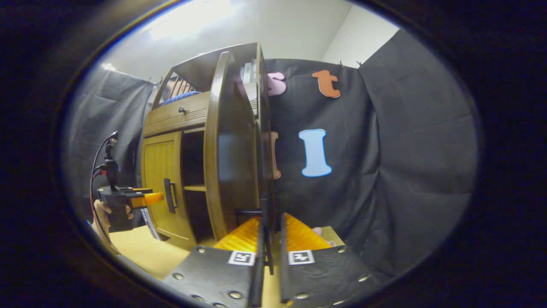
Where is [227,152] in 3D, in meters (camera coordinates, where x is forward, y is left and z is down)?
(0.131, 0.047, -0.005)

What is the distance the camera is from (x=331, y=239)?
53.0cm

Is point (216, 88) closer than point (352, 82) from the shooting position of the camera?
Yes

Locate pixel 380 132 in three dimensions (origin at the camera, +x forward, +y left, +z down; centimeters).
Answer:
(69.4, -70.0, -18.3)

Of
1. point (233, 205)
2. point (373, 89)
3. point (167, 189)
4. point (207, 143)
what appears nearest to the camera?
point (207, 143)

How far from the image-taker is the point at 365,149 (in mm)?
740

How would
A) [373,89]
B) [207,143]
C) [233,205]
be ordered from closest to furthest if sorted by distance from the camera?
[207,143], [233,205], [373,89]

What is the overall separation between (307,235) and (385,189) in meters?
0.893

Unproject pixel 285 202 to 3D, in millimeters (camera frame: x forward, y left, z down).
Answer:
(716, -62, 279)

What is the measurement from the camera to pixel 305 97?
2.572ft

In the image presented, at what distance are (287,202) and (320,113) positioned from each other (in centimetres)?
63.2

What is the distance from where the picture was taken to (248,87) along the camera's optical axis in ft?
1.309

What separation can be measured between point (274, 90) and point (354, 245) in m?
1.368

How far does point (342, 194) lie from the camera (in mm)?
722

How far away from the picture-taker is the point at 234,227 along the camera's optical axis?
4.68 inches

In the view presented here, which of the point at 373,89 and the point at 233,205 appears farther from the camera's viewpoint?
the point at 373,89

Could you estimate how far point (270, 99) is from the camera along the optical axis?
0.781 metres

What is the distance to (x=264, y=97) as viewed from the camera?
51.9 cm

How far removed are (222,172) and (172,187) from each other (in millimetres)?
437

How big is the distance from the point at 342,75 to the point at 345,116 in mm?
426

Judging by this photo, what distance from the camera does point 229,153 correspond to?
0.451 feet

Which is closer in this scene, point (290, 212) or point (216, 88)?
point (216, 88)

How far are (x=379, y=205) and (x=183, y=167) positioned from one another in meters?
1.139
